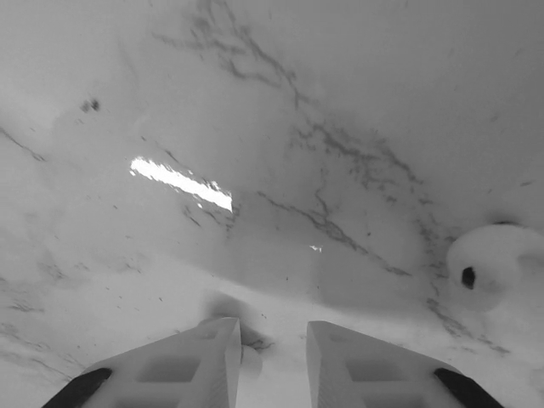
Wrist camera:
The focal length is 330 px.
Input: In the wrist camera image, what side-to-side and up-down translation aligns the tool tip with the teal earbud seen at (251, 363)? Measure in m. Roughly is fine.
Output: Left: 0.01m, down: 0.03m.
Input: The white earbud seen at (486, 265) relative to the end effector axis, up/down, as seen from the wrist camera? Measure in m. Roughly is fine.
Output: Up: 0.03m.
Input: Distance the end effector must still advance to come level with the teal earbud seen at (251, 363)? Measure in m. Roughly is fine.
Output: ~0.01m.
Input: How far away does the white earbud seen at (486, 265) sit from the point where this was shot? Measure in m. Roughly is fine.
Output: ~0.07m.
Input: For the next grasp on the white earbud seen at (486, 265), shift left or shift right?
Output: Right.
